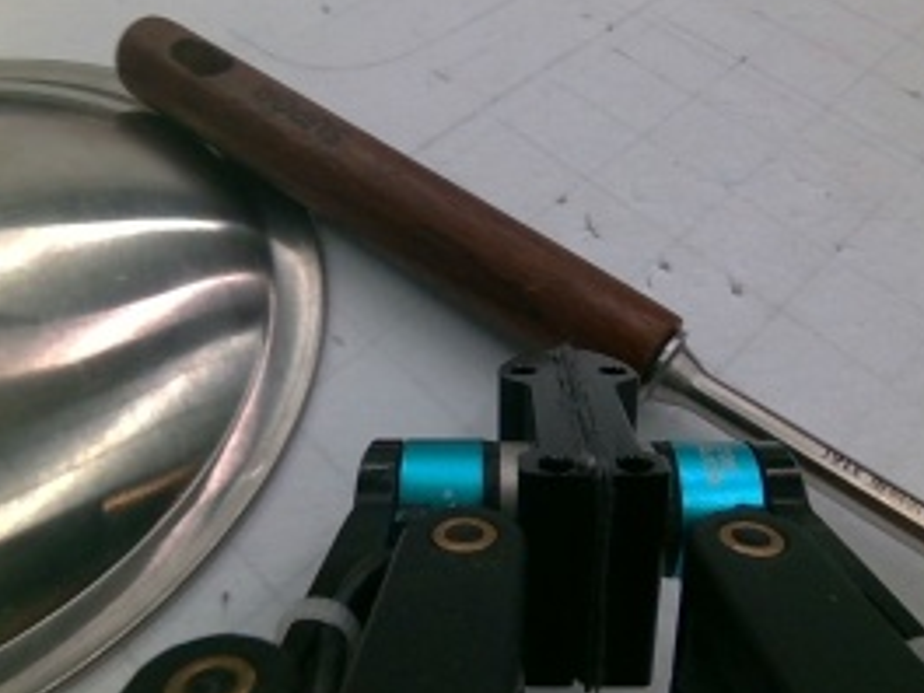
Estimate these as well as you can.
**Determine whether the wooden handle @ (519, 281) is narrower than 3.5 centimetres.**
yes

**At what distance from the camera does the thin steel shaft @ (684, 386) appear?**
12.1 centimetres

